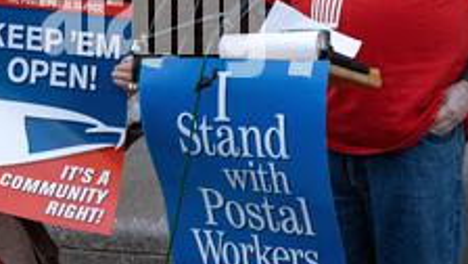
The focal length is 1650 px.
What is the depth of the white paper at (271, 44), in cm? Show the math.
Edge pixels: (217, 46), (325, 46)
Real size ≈ 21.4 cm
Apparent size = 325 - 217 = 108 px
Depth = focal length * real size / apparent size = 1650 * 21.4 / 108 = 326.9 cm
